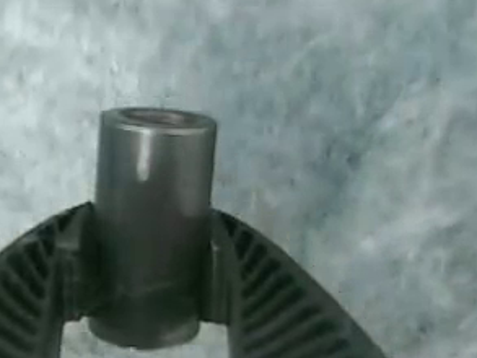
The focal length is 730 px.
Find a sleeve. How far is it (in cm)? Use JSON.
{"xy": [153, 178], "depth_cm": 11.0}
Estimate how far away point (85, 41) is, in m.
0.14
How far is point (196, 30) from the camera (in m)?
0.14
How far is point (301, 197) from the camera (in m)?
0.15
